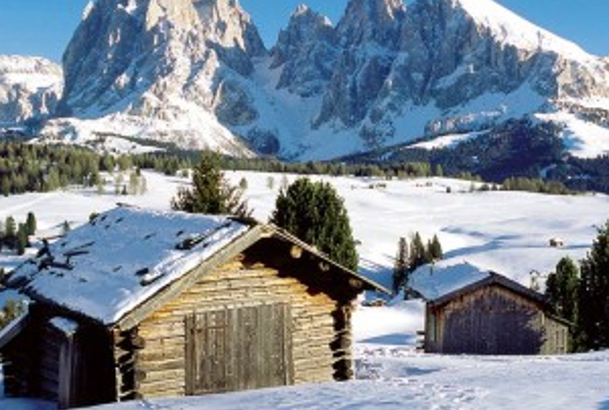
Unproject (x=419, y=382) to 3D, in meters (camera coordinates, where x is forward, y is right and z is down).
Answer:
(22.15, 3.04, 4.68)

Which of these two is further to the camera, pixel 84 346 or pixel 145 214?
pixel 145 214

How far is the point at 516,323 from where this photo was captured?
4732 cm

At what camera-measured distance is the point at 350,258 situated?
2082 inches

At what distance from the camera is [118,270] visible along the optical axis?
25806 mm

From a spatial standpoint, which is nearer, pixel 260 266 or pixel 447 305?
pixel 260 266

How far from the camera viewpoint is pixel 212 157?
54029 mm

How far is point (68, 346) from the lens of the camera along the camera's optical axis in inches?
979

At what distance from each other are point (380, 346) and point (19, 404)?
29814 mm

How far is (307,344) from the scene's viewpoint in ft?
88.1

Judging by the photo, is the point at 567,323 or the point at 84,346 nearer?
the point at 84,346

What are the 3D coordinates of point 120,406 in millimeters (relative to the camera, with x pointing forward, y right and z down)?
(22612, -4524, 5111)

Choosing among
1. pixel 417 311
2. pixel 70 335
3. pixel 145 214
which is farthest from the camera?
pixel 417 311

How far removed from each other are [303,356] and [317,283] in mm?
2298

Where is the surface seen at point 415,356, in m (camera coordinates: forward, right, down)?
(32.14, 4.26, 5.79)

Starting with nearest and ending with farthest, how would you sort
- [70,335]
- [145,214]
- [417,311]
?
[70,335] → [145,214] → [417,311]

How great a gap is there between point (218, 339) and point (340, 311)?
427cm

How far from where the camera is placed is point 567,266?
57.0 m

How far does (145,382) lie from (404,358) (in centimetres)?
1090

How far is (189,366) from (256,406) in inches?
229

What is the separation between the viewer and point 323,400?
19576 mm

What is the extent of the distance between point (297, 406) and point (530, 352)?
102 feet

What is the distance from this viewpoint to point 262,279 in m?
26.4
